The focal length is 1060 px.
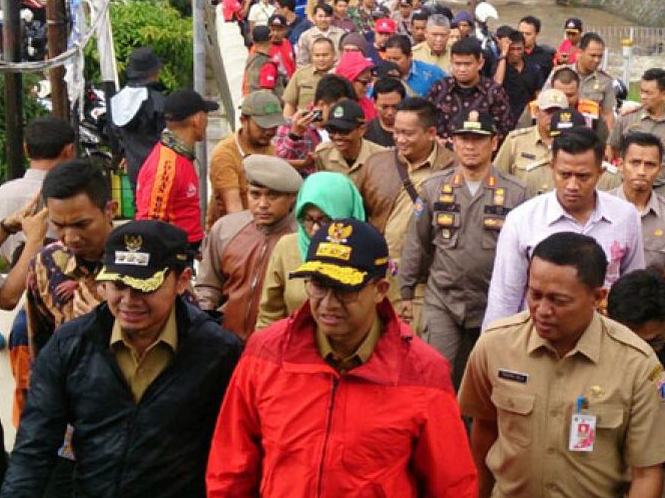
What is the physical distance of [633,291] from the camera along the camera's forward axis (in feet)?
13.0

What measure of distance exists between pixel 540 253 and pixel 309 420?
96cm

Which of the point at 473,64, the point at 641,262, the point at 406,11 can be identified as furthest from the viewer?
the point at 406,11

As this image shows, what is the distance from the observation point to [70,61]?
1100cm

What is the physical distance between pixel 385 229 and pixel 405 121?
64cm

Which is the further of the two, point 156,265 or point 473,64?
point 473,64

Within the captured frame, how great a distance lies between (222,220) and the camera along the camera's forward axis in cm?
491

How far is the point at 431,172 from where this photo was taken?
6.21 metres

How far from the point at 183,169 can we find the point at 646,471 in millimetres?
3295

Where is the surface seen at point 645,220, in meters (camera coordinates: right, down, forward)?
(1.65, -0.15, 5.55)

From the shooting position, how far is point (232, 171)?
242 inches

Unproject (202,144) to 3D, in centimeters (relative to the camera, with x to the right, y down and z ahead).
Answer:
(-92, -74, 746)

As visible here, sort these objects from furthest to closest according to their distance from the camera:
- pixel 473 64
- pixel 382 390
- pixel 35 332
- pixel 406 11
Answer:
pixel 406 11
pixel 473 64
pixel 35 332
pixel 382 390

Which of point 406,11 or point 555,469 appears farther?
point 406,11

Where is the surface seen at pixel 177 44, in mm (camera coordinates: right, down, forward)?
(-2471, -3272, 16831)

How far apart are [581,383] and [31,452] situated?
1.76 meters

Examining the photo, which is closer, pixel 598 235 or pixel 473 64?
pixel 598 235

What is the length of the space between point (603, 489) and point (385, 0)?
2147 centimetres

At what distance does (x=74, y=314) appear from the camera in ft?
12.7

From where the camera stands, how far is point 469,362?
12.2ft

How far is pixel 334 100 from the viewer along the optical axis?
7388 mm

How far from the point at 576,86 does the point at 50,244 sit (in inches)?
204

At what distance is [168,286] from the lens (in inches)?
132
